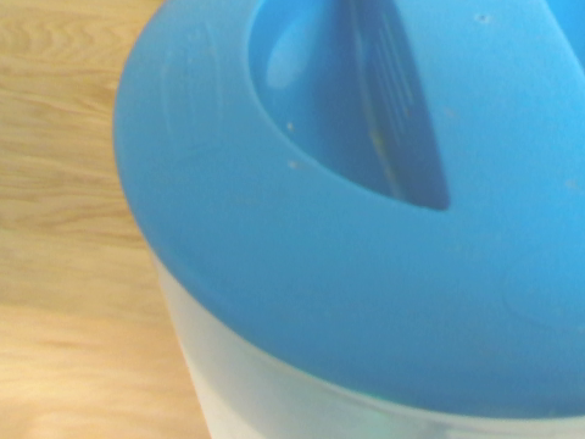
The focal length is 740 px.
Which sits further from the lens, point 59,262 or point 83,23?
point 83,23

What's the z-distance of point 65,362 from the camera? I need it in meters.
roughly 0.423 m

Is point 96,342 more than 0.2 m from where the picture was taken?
yes

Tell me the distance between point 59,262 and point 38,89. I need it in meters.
roughly 0.143 m

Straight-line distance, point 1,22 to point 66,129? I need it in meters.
roughly 0.117 m

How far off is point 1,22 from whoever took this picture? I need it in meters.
roughly 0.563 m

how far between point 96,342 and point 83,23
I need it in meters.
roughly 0.259 m

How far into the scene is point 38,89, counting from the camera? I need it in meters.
roughly 0.530 m

